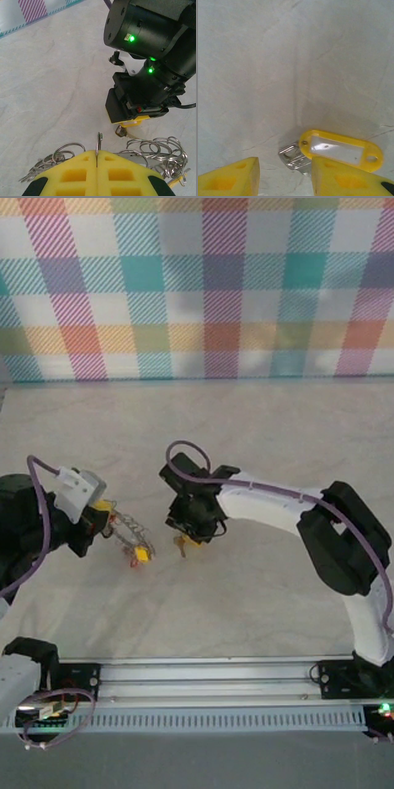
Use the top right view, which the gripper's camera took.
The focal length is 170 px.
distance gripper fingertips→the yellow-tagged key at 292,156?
1.1 in
